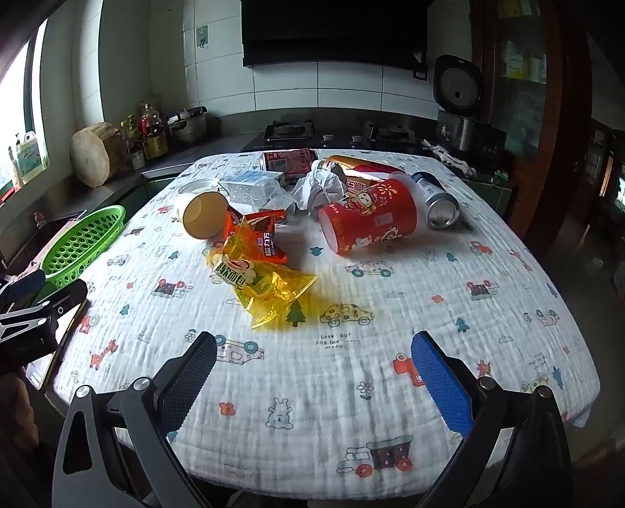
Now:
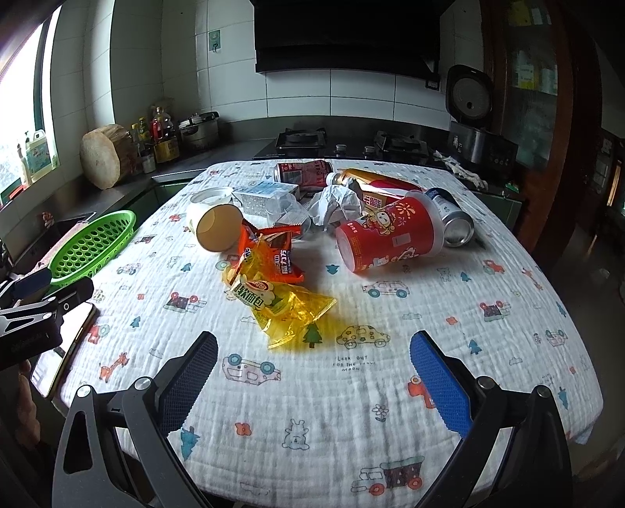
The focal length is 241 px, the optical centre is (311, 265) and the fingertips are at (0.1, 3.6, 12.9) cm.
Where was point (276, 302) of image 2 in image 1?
[257, 281]
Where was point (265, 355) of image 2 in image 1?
[249, 335]
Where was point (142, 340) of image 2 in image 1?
[131, 326]
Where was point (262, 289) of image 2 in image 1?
[244, 267]
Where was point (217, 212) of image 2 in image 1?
[203, 201]
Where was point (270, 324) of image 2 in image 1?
[252, 303]
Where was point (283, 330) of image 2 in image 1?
[266, 309]
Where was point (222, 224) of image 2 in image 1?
[209, 212]
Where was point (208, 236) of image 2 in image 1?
[195, 225]
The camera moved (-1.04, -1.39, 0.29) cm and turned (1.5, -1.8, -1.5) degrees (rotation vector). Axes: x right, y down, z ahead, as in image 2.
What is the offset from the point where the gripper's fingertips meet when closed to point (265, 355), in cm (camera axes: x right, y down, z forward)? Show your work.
In image 1: (249, 335)
Lens distortion: too large to triangulate
Depth: about 20.5 cm
Right of the camera: about -4.2 cm
Down from the camera: about 8.2 cm
From the fingertips = (right, down, depth) - fingertips = (-4.2, 8.2, 20.5) - (0.1, 3.6, 12.9) = (-4.3, 4.6, 7.6) cm
Is that point where the fingertips would close? no
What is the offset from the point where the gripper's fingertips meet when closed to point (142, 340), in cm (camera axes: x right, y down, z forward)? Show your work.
In image 1: (131, 326)
Lens distortion: too large to triangulate
Depth: about 20.9 cm
Right of the camera: about -18.7 cm
Down from the camera: about 8.2 cm
From the fingertips = (right, down, depth) - fingertips = (-18.7, 8.2, 20.9) - (0.1, 3.6, 12.9) = (-18.8, 4.6, 8.0) cm
Is that point where the fingertips would close? no
